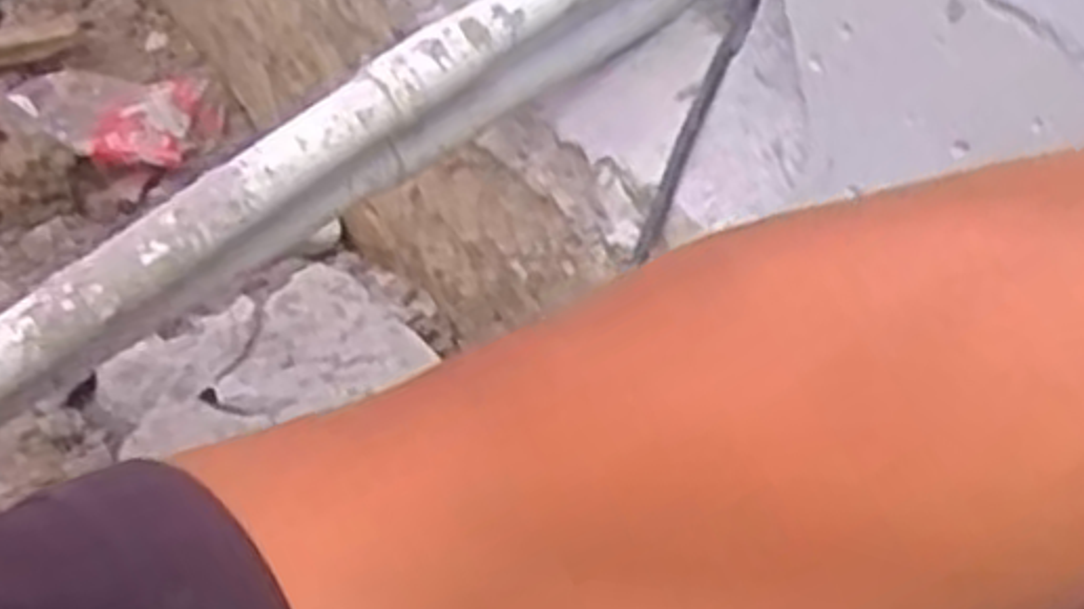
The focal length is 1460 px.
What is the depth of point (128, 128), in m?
1.162
